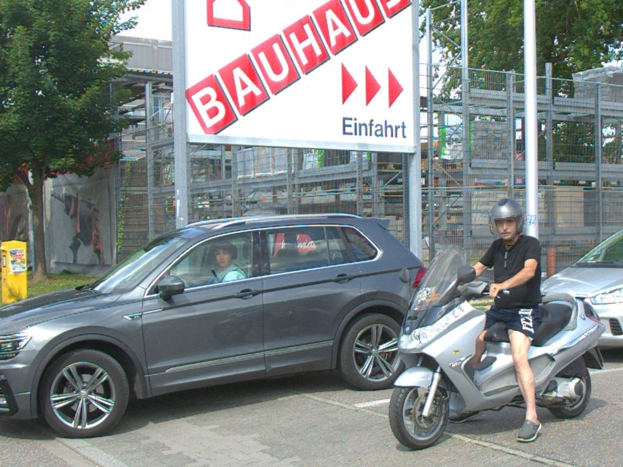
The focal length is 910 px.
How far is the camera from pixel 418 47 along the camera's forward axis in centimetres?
1451

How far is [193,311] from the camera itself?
778 centimetres

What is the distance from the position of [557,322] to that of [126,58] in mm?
20375

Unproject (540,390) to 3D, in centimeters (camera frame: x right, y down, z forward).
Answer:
(168, 110, 659)

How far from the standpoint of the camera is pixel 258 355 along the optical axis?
7994 millimetres

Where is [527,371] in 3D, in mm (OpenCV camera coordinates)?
(1564, 954, 6485)

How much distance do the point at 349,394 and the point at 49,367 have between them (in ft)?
8.44

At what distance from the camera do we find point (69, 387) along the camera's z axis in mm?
7397

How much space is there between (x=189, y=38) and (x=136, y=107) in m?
17.6

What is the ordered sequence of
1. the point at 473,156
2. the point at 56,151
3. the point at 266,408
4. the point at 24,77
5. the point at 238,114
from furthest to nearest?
1. the point at 56,151
2. the point at 24,77
3. the point at 473,156
4. the point at 238,114
5. the point at 266,408

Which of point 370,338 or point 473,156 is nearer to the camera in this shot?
point 370,338

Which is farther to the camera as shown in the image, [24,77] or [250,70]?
[24,77]

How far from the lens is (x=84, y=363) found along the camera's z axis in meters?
7.44

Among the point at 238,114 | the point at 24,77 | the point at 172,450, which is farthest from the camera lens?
the point at 24,77

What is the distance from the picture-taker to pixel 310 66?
1351 centimetres

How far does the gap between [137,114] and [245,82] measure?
17718 millimetres

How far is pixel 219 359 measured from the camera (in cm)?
783

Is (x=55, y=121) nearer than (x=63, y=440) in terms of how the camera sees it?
No

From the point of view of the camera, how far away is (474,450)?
6.10 meters

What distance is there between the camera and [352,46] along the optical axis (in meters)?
13.9

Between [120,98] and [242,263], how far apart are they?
61.2ft

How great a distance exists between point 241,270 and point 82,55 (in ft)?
60.2

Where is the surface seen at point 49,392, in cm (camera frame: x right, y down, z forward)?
(-215, 125, 746)
